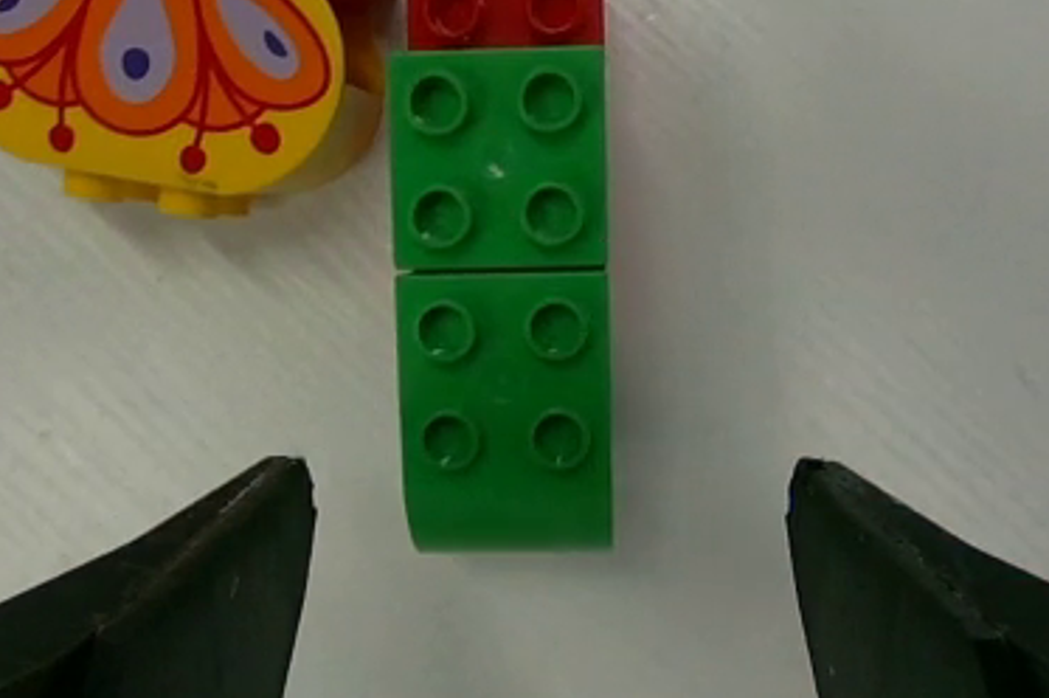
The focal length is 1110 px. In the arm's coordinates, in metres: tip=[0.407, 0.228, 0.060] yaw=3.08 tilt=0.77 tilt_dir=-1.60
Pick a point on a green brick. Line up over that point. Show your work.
Green brick: pixel (502, 353)
Where the gripper would land: (548, 461)
Offset right in the picture ≈ -0.007 m
Offset up in the picture ≈ 0.016 m
Picture right, in the arm's axes = (cos(yaw), sin(yaw)) = (cos(3.08), sin(3.08)) = (-0.998, 0.062)
Picture up, in the arm's axes = (-sin(yaw), cos(yaw)) = (-0.062, -0.998)
Move = offset right × picture right + offset up × picture up = -0.007 × (-0.998, 0.062) + 0.016 × (-0.062, -0.998) = (0.006, -0.016) m
Target = tip + move = (0.407, 0.228) + (0.006, -0.016) = (0.413, 0.212) m
Length of the move = √(0.006² + (-0.016)²) = 0.017 m
Lined up before moving (within 0.02 m)? 0.017 < 0.02, so yes
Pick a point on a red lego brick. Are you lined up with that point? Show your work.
Red lego brick: pixel (487, 7)
Where the gripper would land: (548, 461)
Offset right in the picture ≈ -0.009 m
Offset up in the picture ≈ 0.068 m
Picture right, in the arm's axes = (cos(yaw), sin(yaw)) = (cos(3.08), sin(3.08)) = (-0.998, 0.062)
Picture up, in the arm's axes = (-sin(yaw), cos(yaw)) = (-0.062, -0.998)
Move = offset right × picture right + offset up × picture up = -0.009 × (-0.998, 0.062) + 0.068 × (-0.062, -0.998) = (0.005, -0.068) m
Target = tip + move = (0.407, 0.228) + (0.005, -0.068) = (0.412, 0.160) m
Length of the move = √(0.005² + (-0.068)²) = 0.068 m
Lined up (within 0.02 m)? 0.068 ≥ 0.02, so no
